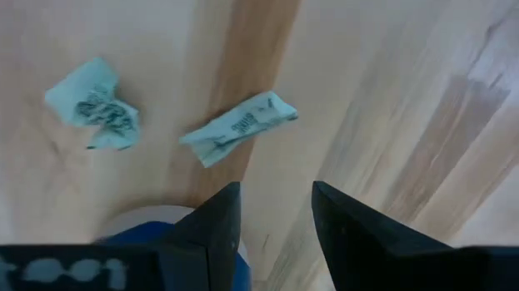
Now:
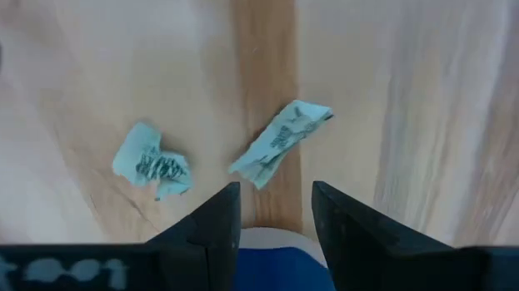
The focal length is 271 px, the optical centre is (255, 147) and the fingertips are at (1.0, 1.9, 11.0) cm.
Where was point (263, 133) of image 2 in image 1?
[227, 113]
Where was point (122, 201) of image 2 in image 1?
[39, 139]
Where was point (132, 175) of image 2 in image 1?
[68, 110]
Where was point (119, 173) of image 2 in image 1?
[52, 103]
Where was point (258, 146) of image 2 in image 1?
[218, 125]
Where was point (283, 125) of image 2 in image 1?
[249, 112]
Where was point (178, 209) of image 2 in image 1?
[110, 165]
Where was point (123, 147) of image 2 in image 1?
[70, 78]
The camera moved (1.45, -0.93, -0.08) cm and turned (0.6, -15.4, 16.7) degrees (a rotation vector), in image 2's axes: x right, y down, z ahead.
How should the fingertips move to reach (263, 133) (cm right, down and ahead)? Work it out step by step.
Same point in image 1: (227, 113)
Lens distortion: small
With the camera's turn undone = (227, 113) rotated by (-0.6, 15.4, -16.7) degrees = (291, 115)
Disparity in x = 291 - 263 = 28 px
Pixels from centre = 291 - 255 = 36 px
Depth = (focal length * move right - pixels from centre * move ahead) / disparity = (271 * 1.45 - 36 * (-0.08)) / 28 = (392.95 - (-2.88)) / 28 = 395.83 / 28 = 14.1 cm
Right of the camera = (x - centre x) * depth / focal length = (263 - 255) * 14.1 / 271 = 0.4 cm
Down from the camera = (y - centre y) * depth / focal length = (133 - 147) * 14.1 / 271 = -0.7 cm
Offset = (right, down, depth) - fingertips = (0.4, -0.7, 14.1) - (1.0, 1.9, 11.0) = (-0.6, -2.6, 3.1) cm
If I closed now, would that point be between the fingertips? no
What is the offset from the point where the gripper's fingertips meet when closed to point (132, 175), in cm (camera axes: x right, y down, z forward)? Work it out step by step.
Same point in image 1: (68, 110)
Lens distortion: small
With the camera's turn undone = (68, 110) rotated by (-0.6, 15.4, -16.7) degrees = (158, 156)
Disparity in x = 158 - 132 = 26 px
Pixels from centre = 158 - 255 = -97 px
Depth = (focal length * move right - pixels from centre * move ahead) / disparity = (271 * 1.45 - (-97) * (-0.08)) / 26 = (392.95 - 7.76) / 26 = 385.19 / 26 = 14.8 cm
Right of the camera = (x - centre x) * depth / focal length = (132 - 255) * 14.8 / 271 = -6.7 cm
Down from the camera = (y - centre y) * depth / focal length = (175 - 147) * 14.8 / 271 = 1.5 cm
Offset = (right, down, depth) - fingertips = (-6.7, 1.5, 14.8) - (1.0, 1.9, 11.0) = (-7.7, -0.4, 3.8) cm
If I closed now, would that point be between the fingertips? no
